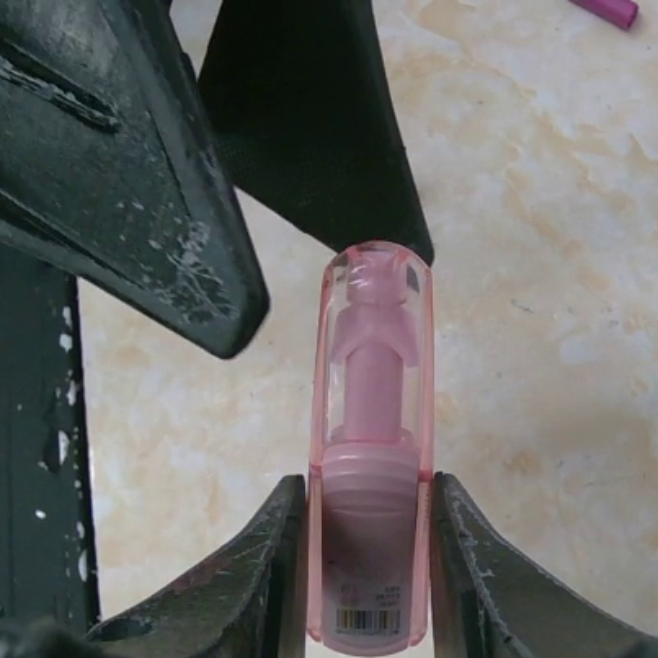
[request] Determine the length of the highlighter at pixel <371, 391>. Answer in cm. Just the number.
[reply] 8.0
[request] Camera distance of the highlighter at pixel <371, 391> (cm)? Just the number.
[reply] 13.4
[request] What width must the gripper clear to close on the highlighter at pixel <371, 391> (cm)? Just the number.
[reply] 2.4
